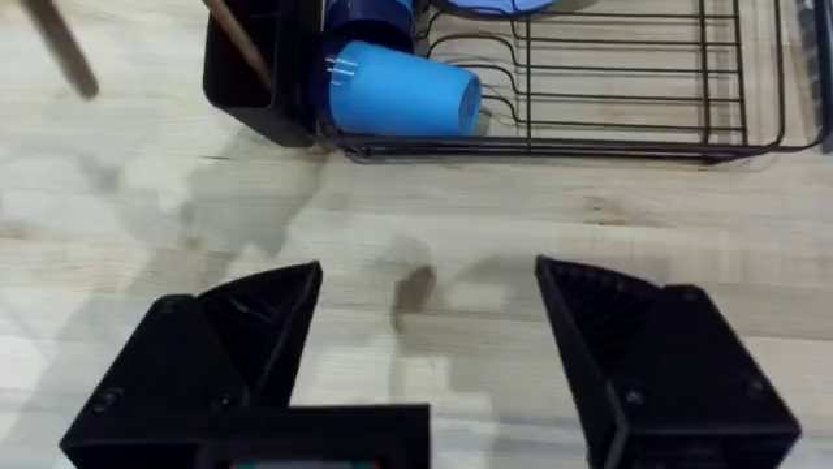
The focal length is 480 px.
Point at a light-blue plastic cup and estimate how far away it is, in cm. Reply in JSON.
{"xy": [404, 95], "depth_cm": 35.3}
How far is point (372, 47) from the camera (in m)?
0.370
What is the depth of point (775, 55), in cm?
44.9
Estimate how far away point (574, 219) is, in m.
0.436
